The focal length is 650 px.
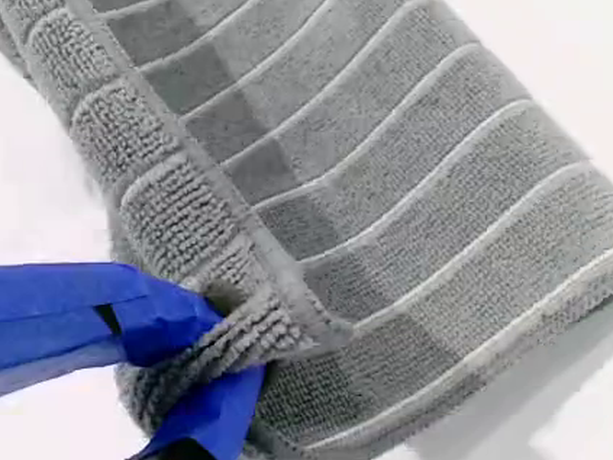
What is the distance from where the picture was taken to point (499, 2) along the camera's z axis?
0.670 feet

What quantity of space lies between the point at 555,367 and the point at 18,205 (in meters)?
0.33

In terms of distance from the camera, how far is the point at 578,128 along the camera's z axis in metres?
0.19

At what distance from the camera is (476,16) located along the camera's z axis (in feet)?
0.69

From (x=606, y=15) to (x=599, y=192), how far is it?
5.4 centimetres

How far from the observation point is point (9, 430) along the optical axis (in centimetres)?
35.6

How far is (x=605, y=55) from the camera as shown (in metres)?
0.18

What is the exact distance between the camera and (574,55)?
188 mm

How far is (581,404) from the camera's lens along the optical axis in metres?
0.18

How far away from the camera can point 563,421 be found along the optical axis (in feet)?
0.60

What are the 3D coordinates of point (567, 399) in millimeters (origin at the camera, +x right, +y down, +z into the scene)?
(74, 48, 183)

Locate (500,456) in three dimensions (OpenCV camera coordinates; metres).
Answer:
(0.059, 0.069, 0.195)

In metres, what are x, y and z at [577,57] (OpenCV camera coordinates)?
(0.076, -0.048, 0.188)

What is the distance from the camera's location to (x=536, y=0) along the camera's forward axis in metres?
0.20
